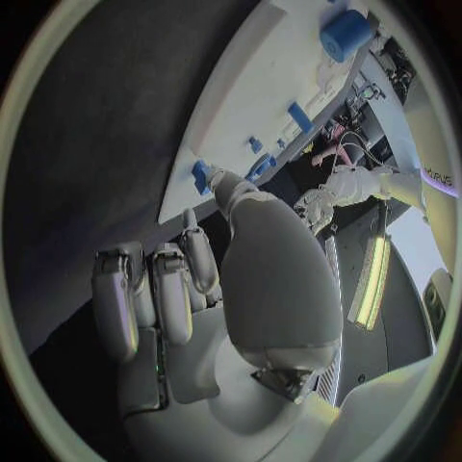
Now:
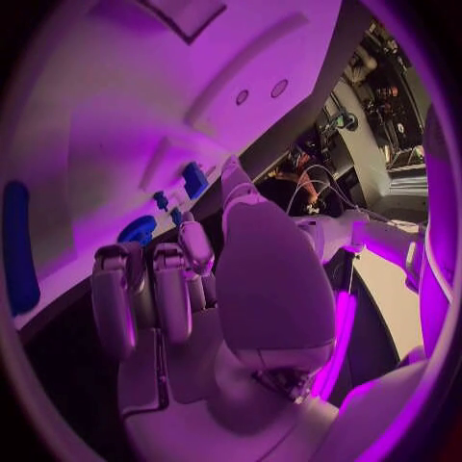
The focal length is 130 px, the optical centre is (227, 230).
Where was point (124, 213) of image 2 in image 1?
[269, 144]
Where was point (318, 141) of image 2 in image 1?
[348, 113]
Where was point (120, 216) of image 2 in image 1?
[268, 145]
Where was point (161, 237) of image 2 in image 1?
hidden
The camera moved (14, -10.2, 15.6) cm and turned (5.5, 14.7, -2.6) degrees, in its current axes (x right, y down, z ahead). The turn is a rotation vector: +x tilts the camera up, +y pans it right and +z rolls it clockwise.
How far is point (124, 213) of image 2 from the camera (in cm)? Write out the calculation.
In image 1: (269, 144)
Lens distortion: too large to triangulate
Depth ≈ 11.4 cm
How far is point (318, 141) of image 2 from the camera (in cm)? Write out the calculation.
In image 1: (348, 113)
Lens distortion: too large to triangulate
Depth ≈ 40.9 cm
